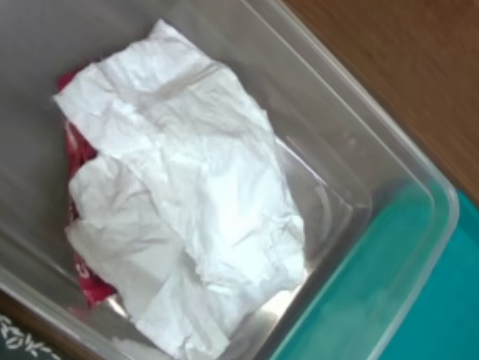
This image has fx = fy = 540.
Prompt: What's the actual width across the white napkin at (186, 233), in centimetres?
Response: About 17.8 centimetres.

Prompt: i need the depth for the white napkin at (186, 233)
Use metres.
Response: About 0.304 metres from the camera.

